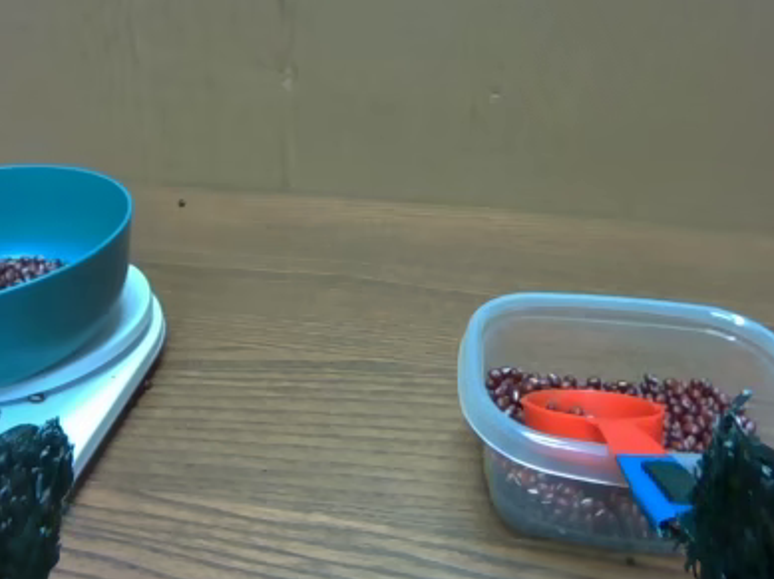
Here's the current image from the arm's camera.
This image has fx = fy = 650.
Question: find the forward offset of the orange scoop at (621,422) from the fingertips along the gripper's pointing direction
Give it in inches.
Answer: 5 in from the fingertips.

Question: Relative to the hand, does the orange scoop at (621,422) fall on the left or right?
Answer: Right, judging by the image.

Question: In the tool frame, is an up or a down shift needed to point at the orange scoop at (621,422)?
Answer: It's down in the gripper's frame.

